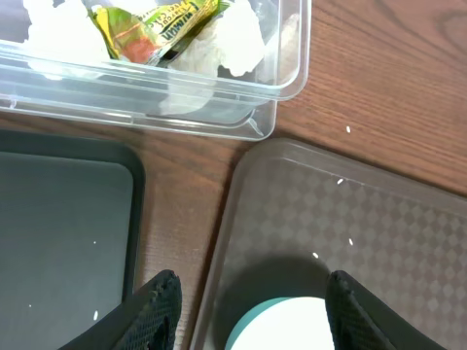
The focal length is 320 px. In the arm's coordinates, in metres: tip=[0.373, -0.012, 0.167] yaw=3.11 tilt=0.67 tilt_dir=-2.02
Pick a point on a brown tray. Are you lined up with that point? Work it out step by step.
Brown tray: pixel (455, 261)
Where the gripper would land, going straight down: (184, 245)
Error right in the picture ≈ 0.288 m
Error up in the picture ≈ -0.020 m
Picture right, in the arm's axes = (cos(yaw), sin(yaw)) = (cos(3.11), sin(3.11)) = (-1.000, 0.032)
Picture up, in the arm's axes = (-sin(yaw), cos(yaw)) = (-0.032, -1.000)
Move = error right * picture right + error up * picture up = 0.288 * (-1.000, 0.032) + (-0.020) * (-0.032, -1.000) = (-0.287, 0.029) m
New position = tip + move = (0.373, -0.012) + (-0.287, 0.029) = (0.086, 0.017) m
Length of the move = sqrt((-0.287)^2 + 0.029^2) = 0.288 m
Lined up (within 0.02 m)? 0.288 >= 0.02, so no
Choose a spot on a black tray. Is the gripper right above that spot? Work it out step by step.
Black tray: pixel (40, 192)
Where the gripper would land, going straight down: (184, 245)
Error right in the picture ≈ -0.106 m
Error up in the picture ≈ 0.040 m
Picture right, in the arm's axes = (cos(yaw), sin(yaw)) = (cos(3.11), sin(3.11)) = (-1.000, 0.032)
Picture up, in the arm's axes = (-sin(yaw), cos(yaw)) = (-0.032, -1.000)
Move = error right * picture right + error up * picture up = -0.106 * (-1.000, 0.032) + 0.040 * (-0.032, -1.000) = (0.105, -0.043) m
New position = tip + move = (0.373, -0.012) + (0.105, -0.043) = (0.478, -0.055) m
Length of the move = sqrt(0.105^2 + (-0.043)^2) = 0.113 m
Lined up (within 0.02 m)? 0.113 >= 0.02, so no
